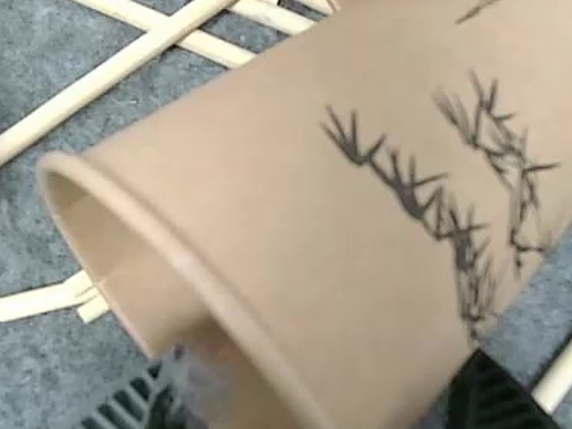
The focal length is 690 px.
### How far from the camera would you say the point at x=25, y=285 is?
15.6 centimetres from the camera.

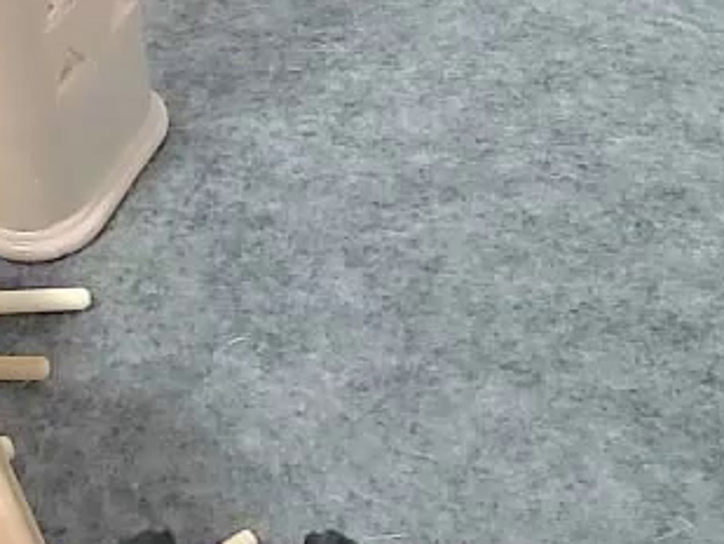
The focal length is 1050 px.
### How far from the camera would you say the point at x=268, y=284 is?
26.1 centimetres from the camera.

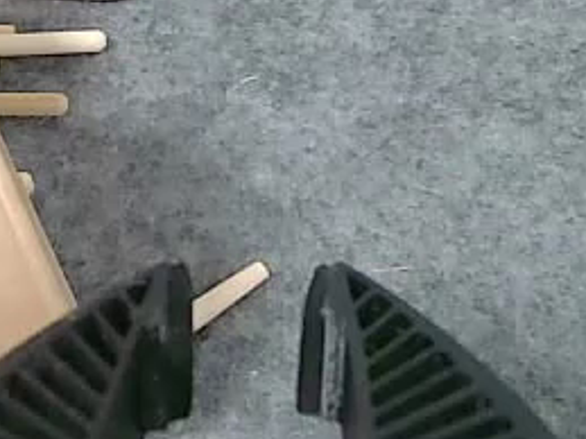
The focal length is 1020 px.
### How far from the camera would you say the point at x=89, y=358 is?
11.3 centimetres from the camera.

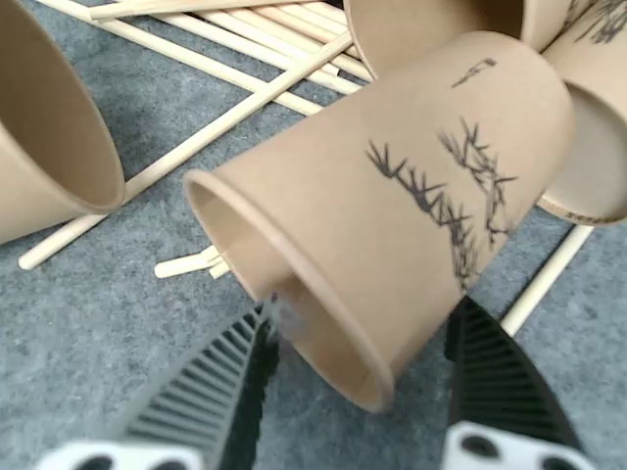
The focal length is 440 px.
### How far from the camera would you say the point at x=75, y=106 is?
15.5 centimetres from the camera.

